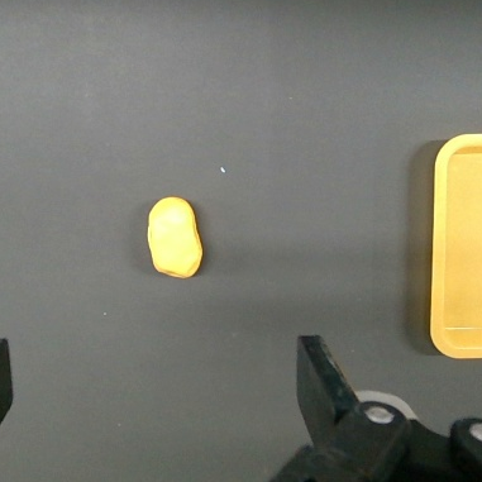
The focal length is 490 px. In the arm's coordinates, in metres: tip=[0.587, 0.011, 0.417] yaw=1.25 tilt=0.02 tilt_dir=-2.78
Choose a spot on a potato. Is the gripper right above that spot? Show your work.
Potato: pixel (175, 237)
Where the gripper would land: (182, 214)
Gap right in the picture ≈ -0.009 m
Gap up in the picture ≈ -0.024 m
Picture right, in the arm's axes = (cos(yaw), sin(yaw)) = (cos(1.25), sin(1.25)) = (0.315, 0.949)
Picture up, in the arm's axes = (-sin(yaw), cos(yaw)) = (-0.949, 0.315)
Move = gap right × picture right + gap up × picture up = -0.009 × (0.315, 0.949) + (-0.024) × (-0.949, 0.315) = (0.020, -0.016) m
Goal = tip + move = (0.587, 0.011) + (0.020, -0.016) = (0.607, -0.005) m
Length of the move = √(0.020² + (-0.016)²) = 0.026 m
Lined up (within 0.02 m)? 0.026 ≥ 0.02, so no
